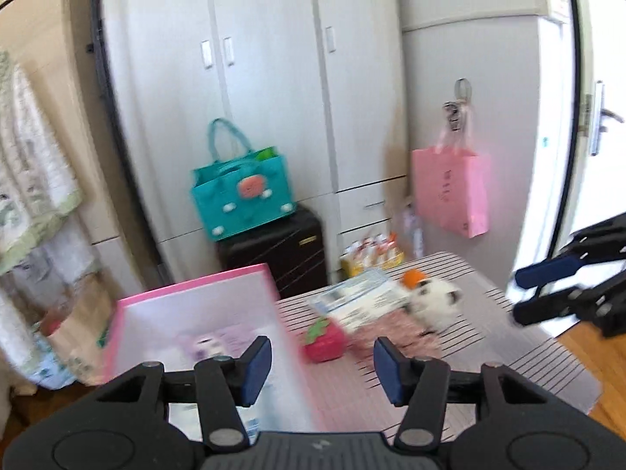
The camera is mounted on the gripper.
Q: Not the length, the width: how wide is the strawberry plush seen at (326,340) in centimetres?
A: 5.4 cm
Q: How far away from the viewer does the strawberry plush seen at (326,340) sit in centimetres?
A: 38.4 cm
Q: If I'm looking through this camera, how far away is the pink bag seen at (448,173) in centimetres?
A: 93.7 cm
